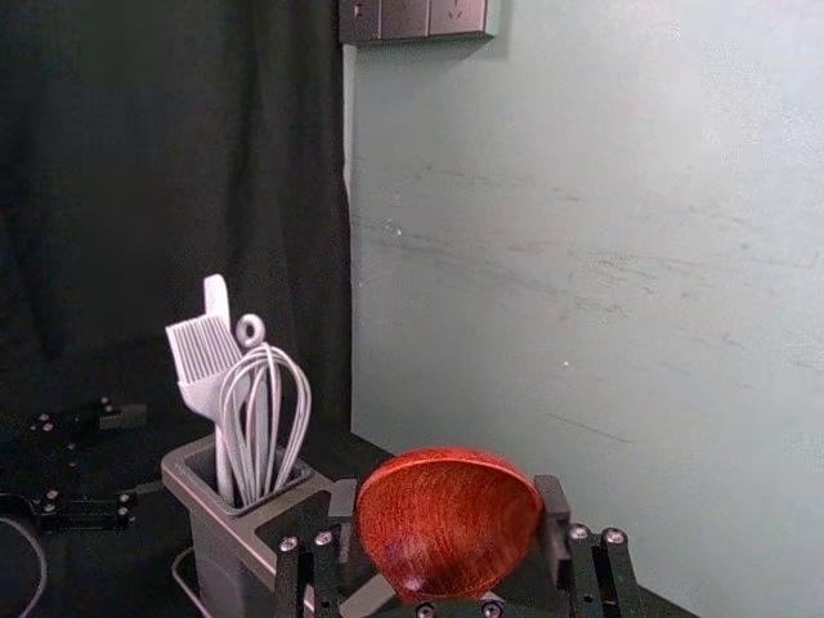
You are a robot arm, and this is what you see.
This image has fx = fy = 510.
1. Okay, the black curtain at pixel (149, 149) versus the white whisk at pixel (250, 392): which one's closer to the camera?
The white whisk
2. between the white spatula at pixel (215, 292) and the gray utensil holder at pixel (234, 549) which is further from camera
The white spatula
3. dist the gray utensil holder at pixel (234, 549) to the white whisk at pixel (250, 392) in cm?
8.1 cm
